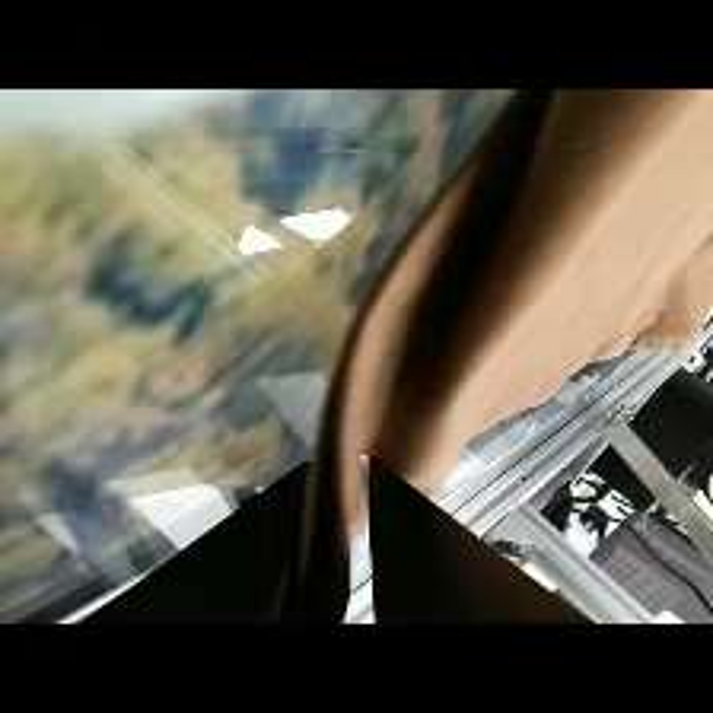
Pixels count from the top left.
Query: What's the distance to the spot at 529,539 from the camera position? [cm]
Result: Roughly 53.6 cm from the viewpoint.
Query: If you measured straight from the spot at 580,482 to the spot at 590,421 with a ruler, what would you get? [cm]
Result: Approximately 22.2 cm.
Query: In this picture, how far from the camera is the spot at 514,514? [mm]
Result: 532 mm.
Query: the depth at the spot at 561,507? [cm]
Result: I'd say 77.1 cm.
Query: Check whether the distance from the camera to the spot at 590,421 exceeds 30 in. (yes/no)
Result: No
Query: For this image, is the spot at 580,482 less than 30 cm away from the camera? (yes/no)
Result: No
